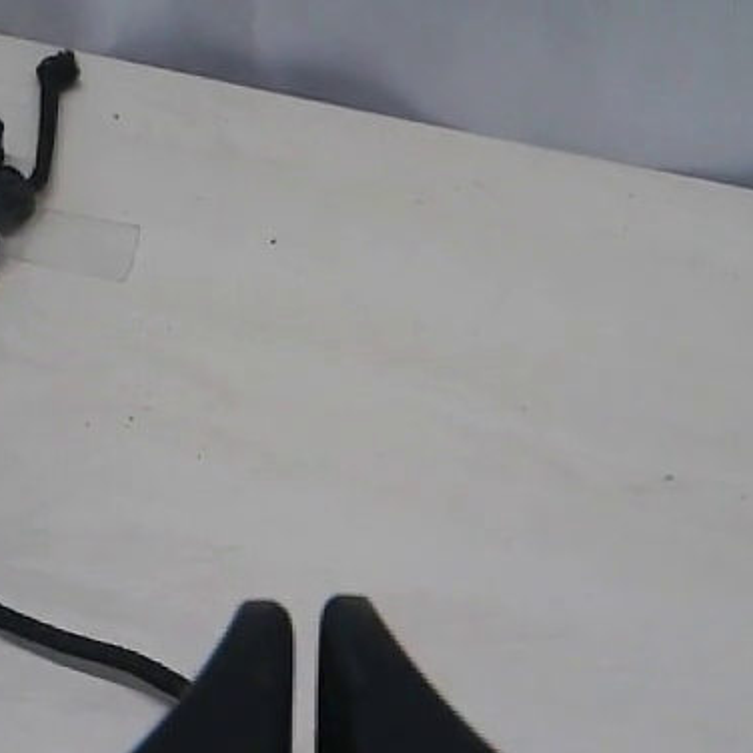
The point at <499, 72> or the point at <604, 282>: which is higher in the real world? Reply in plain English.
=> It's the point at <499, 72>.
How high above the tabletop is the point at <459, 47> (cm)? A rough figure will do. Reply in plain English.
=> Its height is 4cm.
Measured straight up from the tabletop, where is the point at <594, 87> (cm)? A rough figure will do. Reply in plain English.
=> Its height is 3cm.
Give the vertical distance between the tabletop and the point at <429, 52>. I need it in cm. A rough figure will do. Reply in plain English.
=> Its height is 3cm.
